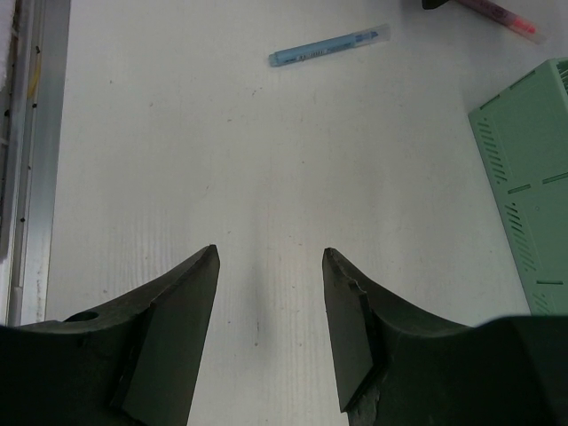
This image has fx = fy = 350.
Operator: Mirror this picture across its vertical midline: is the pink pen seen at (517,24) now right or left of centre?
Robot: Left.
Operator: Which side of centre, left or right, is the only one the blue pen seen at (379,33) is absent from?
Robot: Left.
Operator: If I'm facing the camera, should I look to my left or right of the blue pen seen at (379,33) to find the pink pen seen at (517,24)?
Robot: Left.
